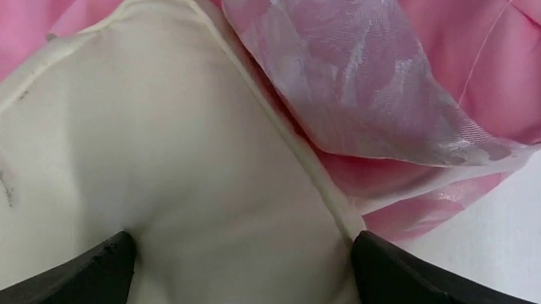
[request] Find the left/right offset of the pillow located at <176, 162> relative to the tips of the gripper. Reply in plain English.
[reply] Close to 2.5cm to the left.
[request] How far forward must the end effector still travel before its fingertips come level with the pillow located at <176, 162>? Reply in plain English.
[reply] I'd say 2.1cm.
